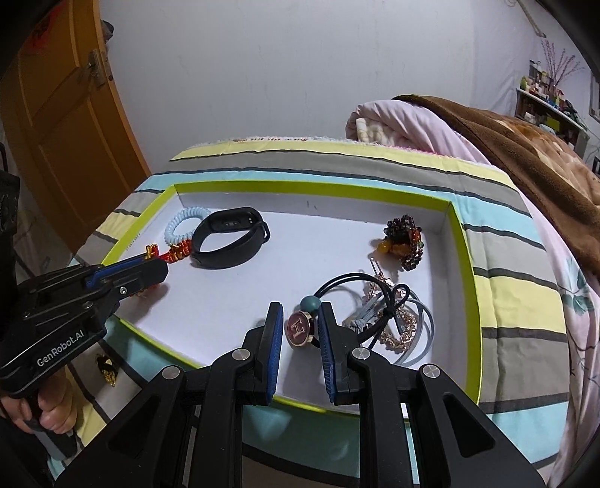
### In this picture, how far from the camera is the point at <424, 102>? Measure in mm.
Somewhere near 423 mm.

### How long would a straight line from the point at <424, 102> to the point at <267, 149> be? Measure in mm.
approx 439 mm

### In this image, which is closer: the point at <170, 341> or the point at <262, 128>?
The point at <170, 341> is closer.

